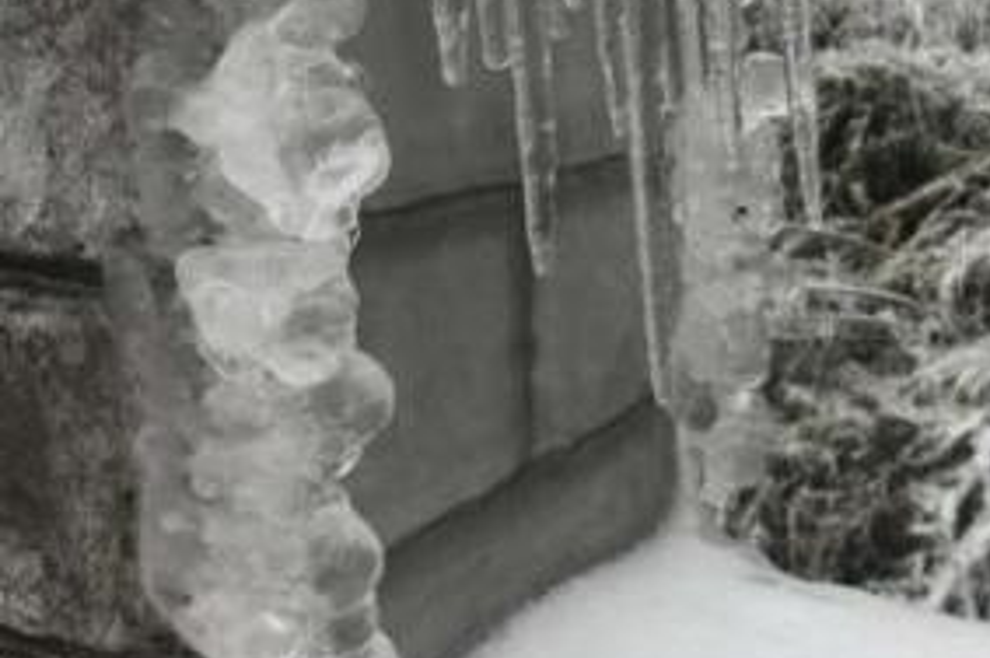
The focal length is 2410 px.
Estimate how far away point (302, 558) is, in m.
0.96
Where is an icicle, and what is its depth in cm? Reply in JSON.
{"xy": [641, 40], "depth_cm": 125.0}
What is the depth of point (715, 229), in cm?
141.3
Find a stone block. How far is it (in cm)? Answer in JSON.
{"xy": [446, 355], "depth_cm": 112.0}
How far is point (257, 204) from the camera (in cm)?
96.0
